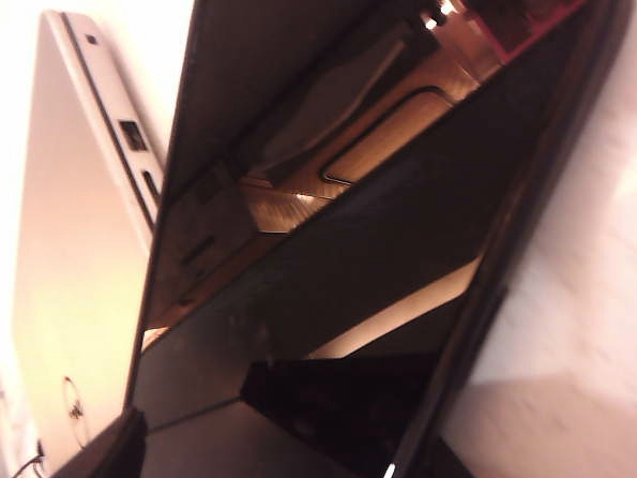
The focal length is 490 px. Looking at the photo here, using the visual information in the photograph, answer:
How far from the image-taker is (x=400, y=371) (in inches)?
3.38

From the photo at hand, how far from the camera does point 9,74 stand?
0.31 m

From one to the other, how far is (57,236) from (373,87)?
0.18 metres

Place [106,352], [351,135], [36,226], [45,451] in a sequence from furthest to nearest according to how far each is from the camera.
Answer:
[45,451]
[36,226]
[106,352]
[351,135]

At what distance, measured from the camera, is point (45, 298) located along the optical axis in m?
0.26

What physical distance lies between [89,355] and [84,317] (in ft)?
0.06

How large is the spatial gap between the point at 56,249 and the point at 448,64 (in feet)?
0.67

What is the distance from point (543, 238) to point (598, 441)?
0.104ft

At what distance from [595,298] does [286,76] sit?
67 millimetres

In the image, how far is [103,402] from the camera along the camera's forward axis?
20.7 centimetres

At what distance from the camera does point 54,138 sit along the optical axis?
0.631 feet

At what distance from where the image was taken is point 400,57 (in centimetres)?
7.9

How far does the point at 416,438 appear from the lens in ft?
0.28

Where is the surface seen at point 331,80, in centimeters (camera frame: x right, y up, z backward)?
(0.2, 2.9, -9.0)

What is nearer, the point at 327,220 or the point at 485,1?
the point at 485,1

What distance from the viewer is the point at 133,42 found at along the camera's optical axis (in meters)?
0.17

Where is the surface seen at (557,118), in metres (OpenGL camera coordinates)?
(0.031, 0.016, -0.064)

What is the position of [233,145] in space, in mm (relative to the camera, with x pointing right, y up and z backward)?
(-19, 21, -109)

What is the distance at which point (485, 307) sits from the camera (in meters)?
0.08

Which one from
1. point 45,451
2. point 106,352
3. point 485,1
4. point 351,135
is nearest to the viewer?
point 485,1

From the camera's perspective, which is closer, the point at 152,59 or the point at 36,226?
the point at 152,59

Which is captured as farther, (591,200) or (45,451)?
(45,451)

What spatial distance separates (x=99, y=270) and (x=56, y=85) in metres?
0.07
